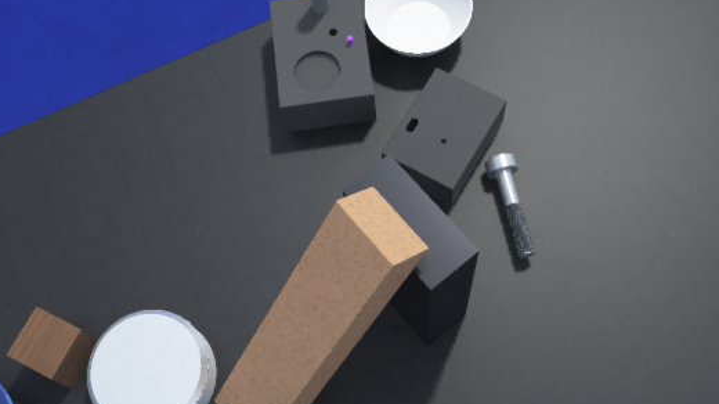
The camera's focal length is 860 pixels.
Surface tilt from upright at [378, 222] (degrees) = 52
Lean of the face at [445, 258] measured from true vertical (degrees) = 90
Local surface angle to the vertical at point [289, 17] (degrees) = 90
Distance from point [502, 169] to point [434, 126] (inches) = 2
